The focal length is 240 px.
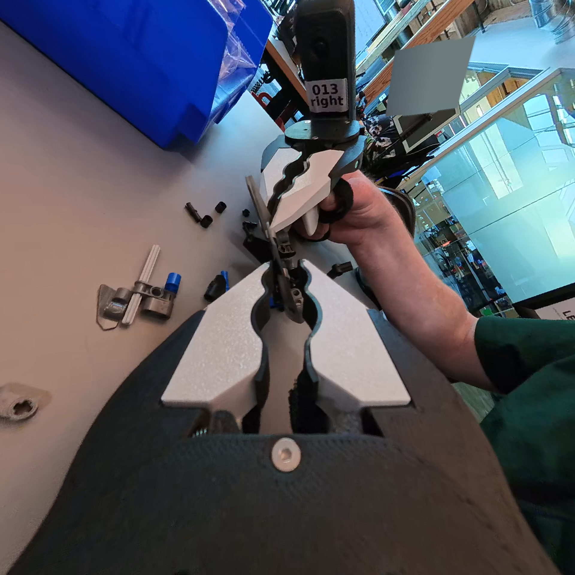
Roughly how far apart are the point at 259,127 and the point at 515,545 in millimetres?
451

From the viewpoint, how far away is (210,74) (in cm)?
15.7

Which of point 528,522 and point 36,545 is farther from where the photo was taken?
point 528,522

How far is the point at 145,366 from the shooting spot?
2.84 inches

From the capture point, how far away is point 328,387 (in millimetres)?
67

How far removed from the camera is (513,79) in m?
3.69

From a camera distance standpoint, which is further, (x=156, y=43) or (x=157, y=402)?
(x=156, y=43)

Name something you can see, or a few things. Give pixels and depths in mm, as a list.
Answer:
- blue bin [140, 62]: 158 mm
- grey table [62, 217]: 130 mm
- grey lego assembly [287, 294]: 154 mm

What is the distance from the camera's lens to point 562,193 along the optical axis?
242.4 cm

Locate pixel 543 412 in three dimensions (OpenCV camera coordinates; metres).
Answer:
(0.266, 0.130, 0.251)

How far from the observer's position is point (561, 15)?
9.026 feet

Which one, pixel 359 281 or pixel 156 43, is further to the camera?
pixel 359 281

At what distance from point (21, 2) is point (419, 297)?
440 millimetres

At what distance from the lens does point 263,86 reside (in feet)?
7.29

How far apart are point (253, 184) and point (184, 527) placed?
0.14 meters

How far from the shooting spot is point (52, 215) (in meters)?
0.13

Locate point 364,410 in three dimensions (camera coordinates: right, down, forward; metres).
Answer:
(0.020, 0.031, 0.062)

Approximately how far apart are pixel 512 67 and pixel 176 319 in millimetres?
5447
